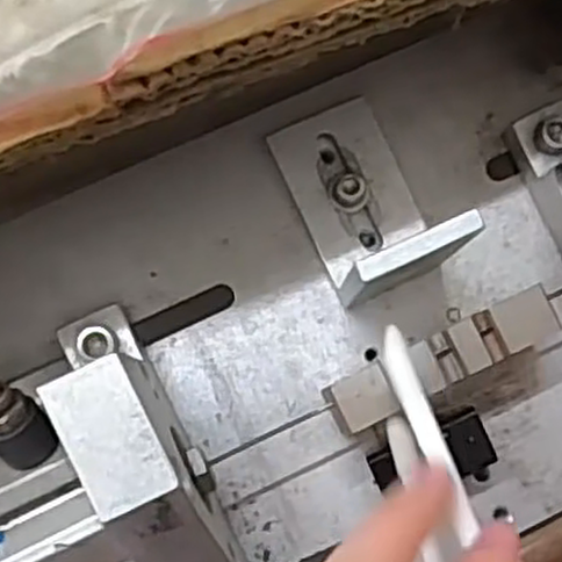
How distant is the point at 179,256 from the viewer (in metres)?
0.285

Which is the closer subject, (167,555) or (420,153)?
(167,555)

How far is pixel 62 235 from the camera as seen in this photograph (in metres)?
0.283

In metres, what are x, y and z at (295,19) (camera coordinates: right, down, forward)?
(0.004, -0.059, 0.203)

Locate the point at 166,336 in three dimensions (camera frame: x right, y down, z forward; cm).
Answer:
(-3.6, 1.8, 28.3)

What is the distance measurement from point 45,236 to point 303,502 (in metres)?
0.115

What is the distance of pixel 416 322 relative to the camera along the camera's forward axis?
11.20 inches

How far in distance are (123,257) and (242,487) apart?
0.081 metres

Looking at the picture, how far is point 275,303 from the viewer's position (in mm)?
284

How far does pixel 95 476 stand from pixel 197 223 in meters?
0.102

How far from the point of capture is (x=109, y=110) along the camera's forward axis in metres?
0.204

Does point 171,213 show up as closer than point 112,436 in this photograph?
No

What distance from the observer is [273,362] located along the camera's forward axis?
281 millimetres

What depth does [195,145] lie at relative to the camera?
0.292m

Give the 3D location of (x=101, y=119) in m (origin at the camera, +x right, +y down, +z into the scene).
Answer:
(-0.040, -0.036, 0.204)

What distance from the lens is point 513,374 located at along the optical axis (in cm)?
28.1

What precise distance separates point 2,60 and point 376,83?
135 millimetres

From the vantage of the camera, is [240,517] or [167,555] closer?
[167,555]

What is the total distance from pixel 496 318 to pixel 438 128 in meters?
0.074

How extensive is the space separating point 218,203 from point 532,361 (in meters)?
0.114

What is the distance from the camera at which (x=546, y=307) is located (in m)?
0.251
